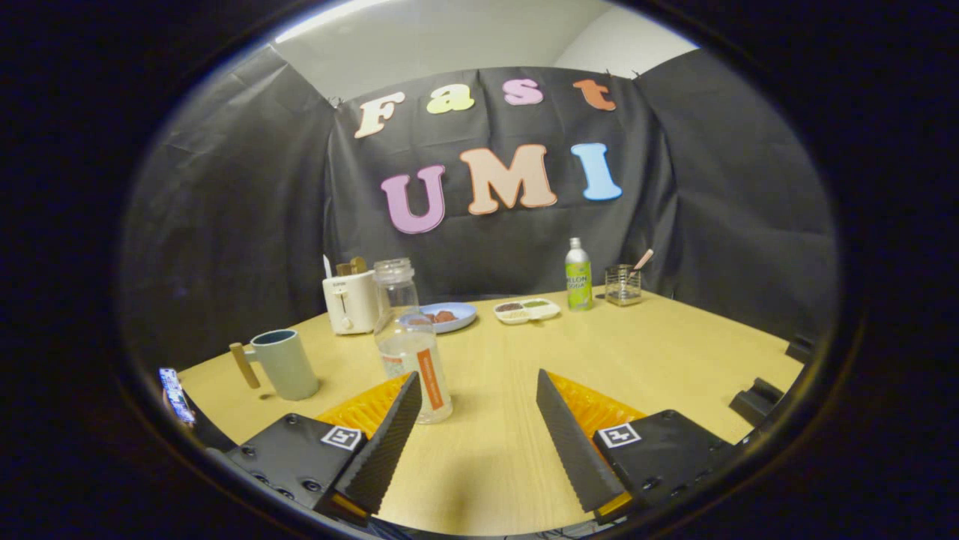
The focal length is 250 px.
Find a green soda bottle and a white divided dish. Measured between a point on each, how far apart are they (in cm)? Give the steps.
Green soda bottle: pixel (578, 275), depth ≈ 54.1 cm
White divided dish: pixel (527, 310), depth ≈ 59.6 cm
Difference in the image plane ≈ 14.7 cm
Depth difference = 59.6 - 54.1 = 5.5 cm
Straight-line distance = sqrt(difference in the image plane^2 + depth difference^2) = sqrt(14.7^2 + 5.5^2) = 15.7 cm
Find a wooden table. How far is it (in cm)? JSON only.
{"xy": [659, 352], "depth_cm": 29.3}
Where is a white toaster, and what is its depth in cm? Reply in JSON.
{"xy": [350, 301], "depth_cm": 53.7}
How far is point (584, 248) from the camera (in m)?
0.86
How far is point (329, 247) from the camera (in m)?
1.00
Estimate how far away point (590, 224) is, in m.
0.85
